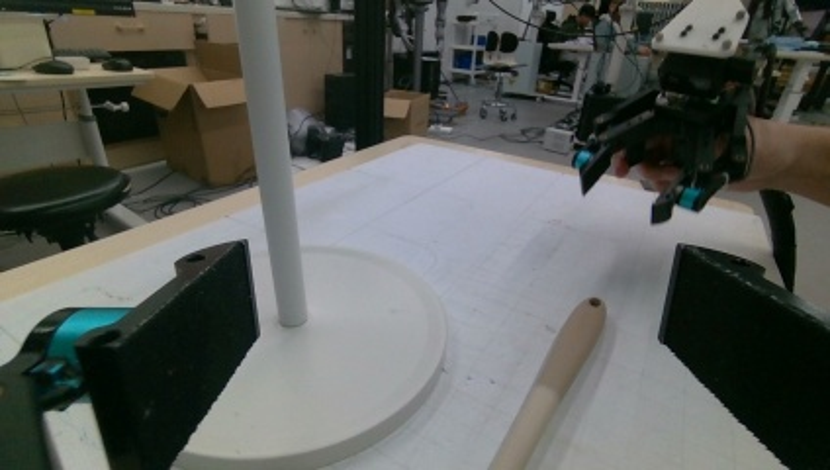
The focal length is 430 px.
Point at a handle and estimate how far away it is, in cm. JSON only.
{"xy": [578, 337], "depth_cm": 28.5}
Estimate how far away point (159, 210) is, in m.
1.894
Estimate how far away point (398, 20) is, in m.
3.291
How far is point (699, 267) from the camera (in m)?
0.081
